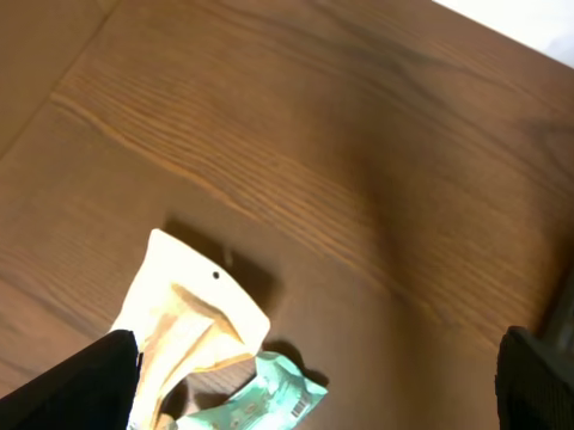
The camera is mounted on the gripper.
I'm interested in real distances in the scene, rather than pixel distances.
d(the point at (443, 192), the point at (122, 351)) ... 420 millimeters
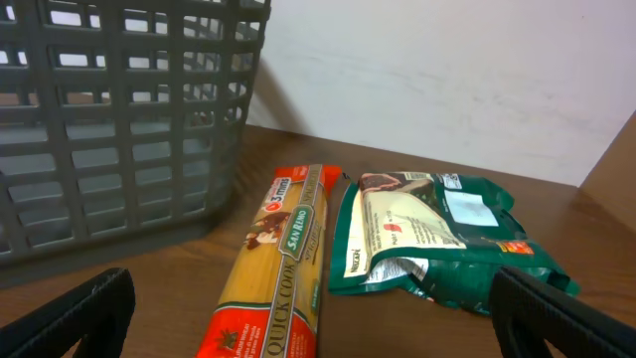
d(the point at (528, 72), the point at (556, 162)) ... 205 millimeters
